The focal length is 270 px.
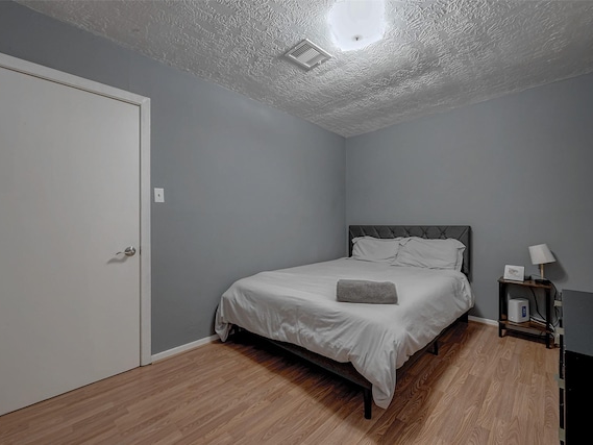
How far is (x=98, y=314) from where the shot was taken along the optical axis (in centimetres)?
205

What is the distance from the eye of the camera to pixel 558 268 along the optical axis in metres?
2.65

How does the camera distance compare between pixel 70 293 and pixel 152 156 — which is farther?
pixel 152 156

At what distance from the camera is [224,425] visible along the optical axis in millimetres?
1583

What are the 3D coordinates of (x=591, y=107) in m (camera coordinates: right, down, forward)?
(2.80, -1.09, 2.49)

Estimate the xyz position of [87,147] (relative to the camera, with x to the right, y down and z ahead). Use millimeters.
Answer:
(-1534, -551, 2001)

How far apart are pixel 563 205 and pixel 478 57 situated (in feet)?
5.60

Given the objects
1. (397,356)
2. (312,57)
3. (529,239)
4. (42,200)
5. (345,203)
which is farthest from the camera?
(345,203)

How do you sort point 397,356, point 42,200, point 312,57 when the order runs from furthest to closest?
point 312,57
point 42,200
point 397,356

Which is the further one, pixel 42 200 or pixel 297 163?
pixel 297 163

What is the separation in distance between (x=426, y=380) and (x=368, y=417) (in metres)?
0.66

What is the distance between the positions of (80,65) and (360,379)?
9.52ft

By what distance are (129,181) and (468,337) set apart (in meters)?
3.51

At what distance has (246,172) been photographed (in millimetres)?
3034

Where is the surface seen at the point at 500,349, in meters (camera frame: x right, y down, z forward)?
(1.89, 1.17, 2.45)

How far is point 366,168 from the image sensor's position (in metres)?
4.17

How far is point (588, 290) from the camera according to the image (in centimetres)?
248

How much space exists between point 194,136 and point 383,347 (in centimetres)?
239

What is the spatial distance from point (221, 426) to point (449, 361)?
1863 mm

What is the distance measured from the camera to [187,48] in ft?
7.17

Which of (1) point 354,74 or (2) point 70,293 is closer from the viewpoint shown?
(2) point 70,293

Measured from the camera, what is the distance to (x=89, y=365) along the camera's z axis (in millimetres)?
2010

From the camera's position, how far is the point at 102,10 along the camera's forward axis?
5.92 feet
